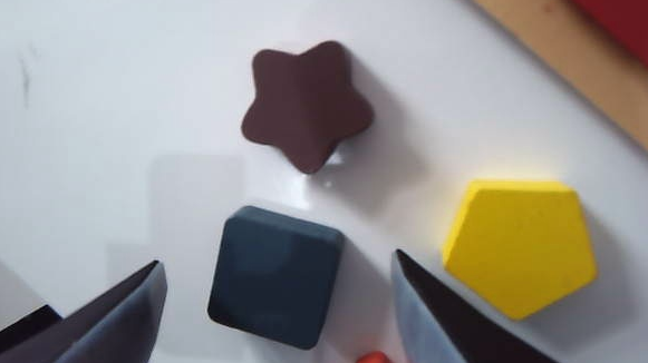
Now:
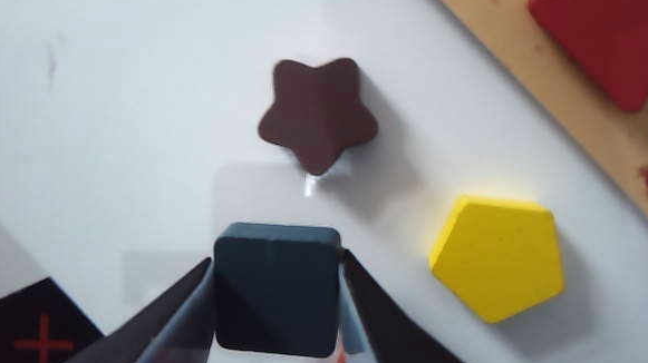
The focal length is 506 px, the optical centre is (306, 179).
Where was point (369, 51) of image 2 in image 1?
[359, 32]
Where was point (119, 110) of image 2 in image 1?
[95, 121]
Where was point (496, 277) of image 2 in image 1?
[520, 270]
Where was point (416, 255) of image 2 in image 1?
[427, 251]
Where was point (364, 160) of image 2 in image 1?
[361, 151]
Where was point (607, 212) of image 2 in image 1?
[640, 186]
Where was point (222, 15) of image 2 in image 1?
[192, 6]
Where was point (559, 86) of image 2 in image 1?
[574, 49]
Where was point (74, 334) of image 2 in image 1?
hidden
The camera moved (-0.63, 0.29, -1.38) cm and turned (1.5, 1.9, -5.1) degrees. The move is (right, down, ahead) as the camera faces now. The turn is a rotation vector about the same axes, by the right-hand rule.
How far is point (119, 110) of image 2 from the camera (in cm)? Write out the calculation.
Same point in image 1: (95, 121)
Lens distortion: small
Without the rotation = (95, 121) rotated by (-1.5, -1.9, 5.1) degrees = (81, 114)
Disparity in x = 81 - 119 = -38 px
Pixels from centre = 81 - 306 = -225 px
Depth = (focal length × move right - pixels from centre × move ahead) / disparity = (506 × (-0.63) - (-225) × (-1.38)) / (-38) = (-318.78 - 310.5) / (-38) = -629.28 / (-38) = 16.6 cm
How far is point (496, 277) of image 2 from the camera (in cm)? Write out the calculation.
Same point in image 1: (520, 270)
Lens distortion: small
Without the rotation = (520, 270) rotated by (-1.5, -1.9, 5.1) degrees = (492, 300)
Disparity in y = 300 - 277 = 23 px
Pixels from centre = 300 - 179 = 121 px
Depth = (focal length × move down - pixels from centre × move ahead) / disparity = (506 × 0.29 - 121 × (-1.38)) / 23 = (146.74 - (-166.98)) / 23 = 313.72 / 23 = 13.6 cm
